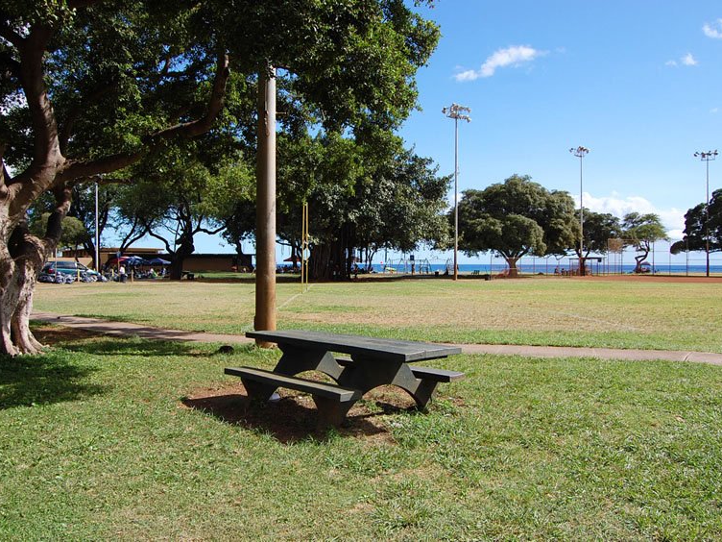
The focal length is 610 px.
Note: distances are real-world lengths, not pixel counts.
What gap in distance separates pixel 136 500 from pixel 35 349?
6.34 meters

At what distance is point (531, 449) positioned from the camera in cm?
448

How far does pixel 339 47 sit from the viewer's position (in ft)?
23.1

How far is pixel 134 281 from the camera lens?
4886 cm

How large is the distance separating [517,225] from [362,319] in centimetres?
4809

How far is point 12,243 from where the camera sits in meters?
9.35

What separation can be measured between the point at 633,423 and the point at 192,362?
18.2 feet

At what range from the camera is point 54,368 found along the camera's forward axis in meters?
7.66

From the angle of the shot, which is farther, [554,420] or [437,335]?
[437,335]

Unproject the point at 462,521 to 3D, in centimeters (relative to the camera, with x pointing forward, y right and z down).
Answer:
(331, 55, 137)

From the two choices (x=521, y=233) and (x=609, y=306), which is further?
(x=521, y=233)

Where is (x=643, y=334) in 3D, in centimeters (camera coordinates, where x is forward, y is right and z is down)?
(1207, 567, 128)

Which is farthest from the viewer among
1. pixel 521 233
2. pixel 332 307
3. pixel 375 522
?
pixel 521 233

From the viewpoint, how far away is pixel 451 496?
12.0ft

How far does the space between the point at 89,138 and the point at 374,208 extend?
3130cm

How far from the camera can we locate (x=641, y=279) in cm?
5694

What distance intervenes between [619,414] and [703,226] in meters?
70.7

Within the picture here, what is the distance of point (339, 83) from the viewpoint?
8.37m

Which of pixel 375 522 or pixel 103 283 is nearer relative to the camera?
pixel 375 522

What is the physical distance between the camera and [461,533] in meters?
3.17

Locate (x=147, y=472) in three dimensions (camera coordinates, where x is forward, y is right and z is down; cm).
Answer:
(407, -142, 134)

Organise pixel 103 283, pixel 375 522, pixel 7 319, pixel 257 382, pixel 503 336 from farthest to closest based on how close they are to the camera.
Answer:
pixel 103 283 → pixel 503 336 → pixel 7 319 → pixel 257 382 → pixel 375 522

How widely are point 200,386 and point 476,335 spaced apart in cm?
600
